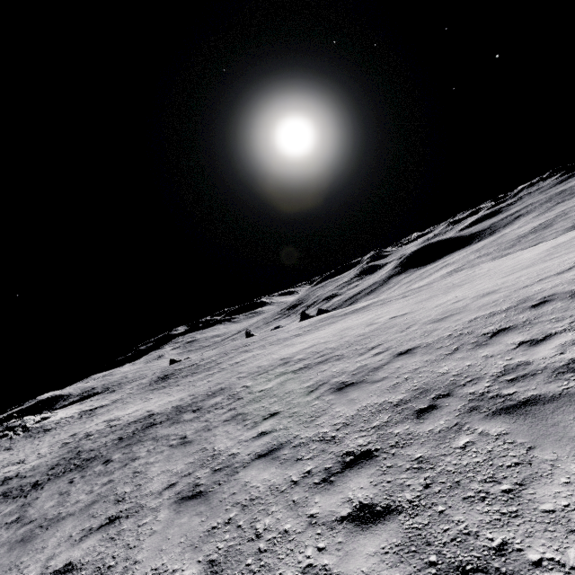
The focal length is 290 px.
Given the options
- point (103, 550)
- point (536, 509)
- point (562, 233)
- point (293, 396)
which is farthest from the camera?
point (562, 233)

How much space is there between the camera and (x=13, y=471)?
18188mm

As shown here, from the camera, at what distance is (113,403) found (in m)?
33.9

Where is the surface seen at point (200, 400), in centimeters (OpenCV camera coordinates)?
(-456, 593, 1512)

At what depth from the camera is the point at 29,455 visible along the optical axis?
21594 millimetres

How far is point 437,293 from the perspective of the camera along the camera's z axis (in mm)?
15148

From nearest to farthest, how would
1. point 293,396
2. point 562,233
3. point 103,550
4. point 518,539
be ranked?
point 518,539 → point 103,550 → point 293,396 → point 562,233

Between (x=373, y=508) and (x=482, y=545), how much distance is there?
3.84 ft

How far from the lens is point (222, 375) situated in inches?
795

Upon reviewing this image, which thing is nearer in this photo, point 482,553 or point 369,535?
point 482,553

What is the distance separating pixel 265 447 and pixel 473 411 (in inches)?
160

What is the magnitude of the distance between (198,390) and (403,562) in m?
18.2

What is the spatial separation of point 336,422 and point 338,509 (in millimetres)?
2239

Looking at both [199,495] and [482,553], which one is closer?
[482,553]

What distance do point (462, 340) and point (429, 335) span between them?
4.90 feet

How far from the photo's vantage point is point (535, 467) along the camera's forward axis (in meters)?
2.74

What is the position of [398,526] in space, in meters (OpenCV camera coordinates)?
(1.11, 2.38, 2.87)

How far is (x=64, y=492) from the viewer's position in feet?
32.4

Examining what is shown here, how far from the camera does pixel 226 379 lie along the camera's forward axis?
58.9ft

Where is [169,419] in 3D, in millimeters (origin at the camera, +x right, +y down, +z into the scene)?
(-5776, 6434, 14055)

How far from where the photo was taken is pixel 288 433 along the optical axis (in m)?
6.25

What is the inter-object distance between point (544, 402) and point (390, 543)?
2486 mm

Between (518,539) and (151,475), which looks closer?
(518,539)
